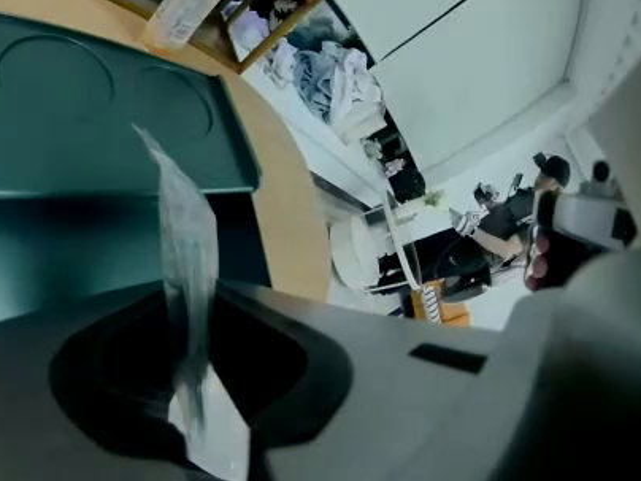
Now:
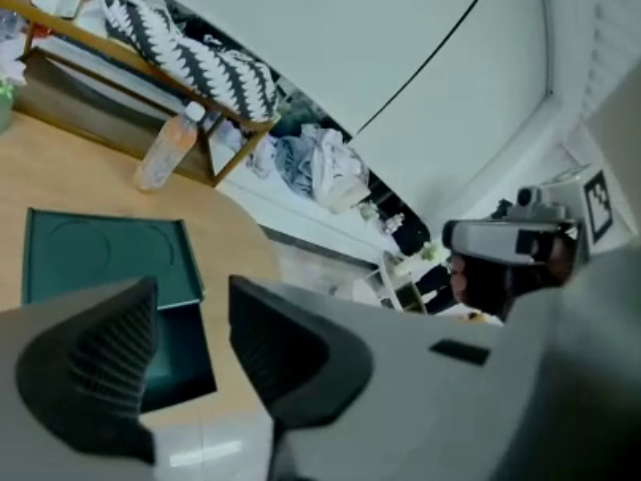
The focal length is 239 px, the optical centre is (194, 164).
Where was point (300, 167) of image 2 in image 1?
[319, 84]
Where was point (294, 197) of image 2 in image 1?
[308, 116]
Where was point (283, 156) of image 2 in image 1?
[300, 71]
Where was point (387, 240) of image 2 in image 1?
[386, 182]
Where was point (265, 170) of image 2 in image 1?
[284, 80]
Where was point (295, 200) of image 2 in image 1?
[309, 121]
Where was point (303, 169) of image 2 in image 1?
[322, 86]
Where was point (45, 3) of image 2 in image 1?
out of view
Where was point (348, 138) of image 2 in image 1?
[371, 63]
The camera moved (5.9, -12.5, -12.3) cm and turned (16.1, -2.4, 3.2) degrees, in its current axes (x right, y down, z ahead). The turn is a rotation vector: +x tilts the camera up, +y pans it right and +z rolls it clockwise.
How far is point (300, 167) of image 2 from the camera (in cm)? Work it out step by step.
In image 1: (319, 84)
Lens distortion: too large to triangulate
Depth by eye ≈ 116.2 cm
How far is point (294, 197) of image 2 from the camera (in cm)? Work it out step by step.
In image 1: (308, 116)
Lens distortion: too large to triangulate
Depth by eye ≈ 119.4 cm
